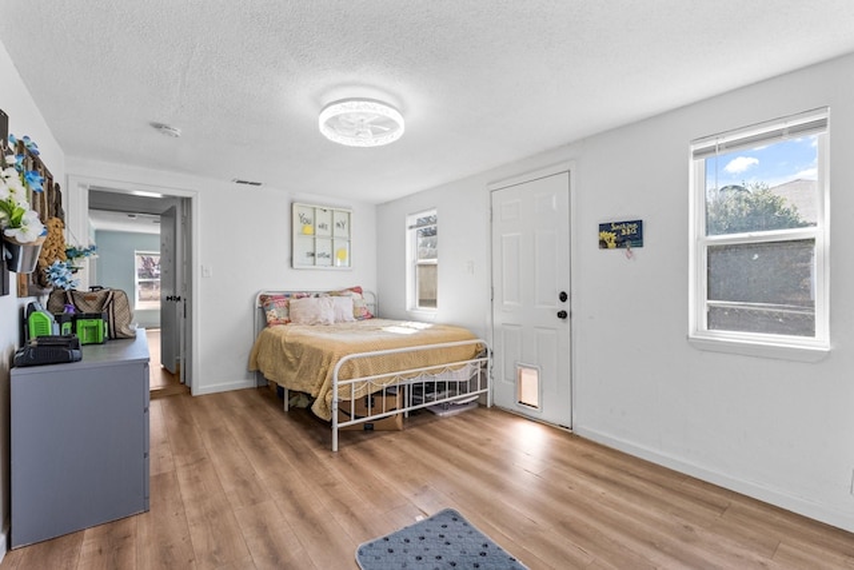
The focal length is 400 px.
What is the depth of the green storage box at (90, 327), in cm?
250.0
